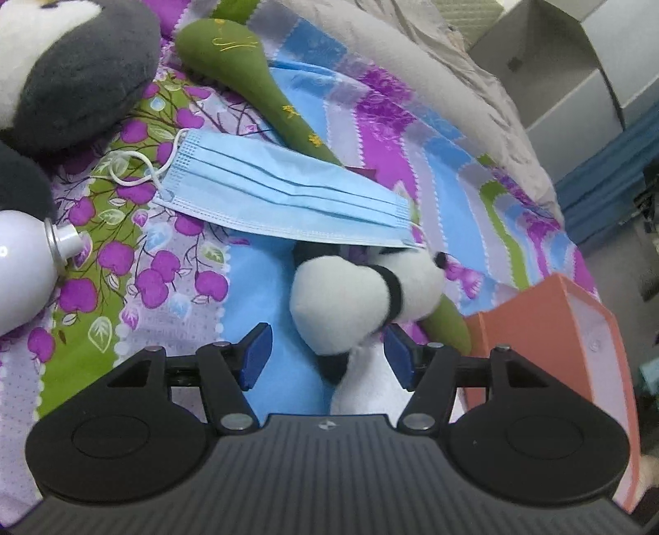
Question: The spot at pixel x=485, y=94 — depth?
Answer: 68.4cm

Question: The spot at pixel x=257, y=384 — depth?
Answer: 16.2cm

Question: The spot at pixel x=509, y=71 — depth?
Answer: 154.4cm

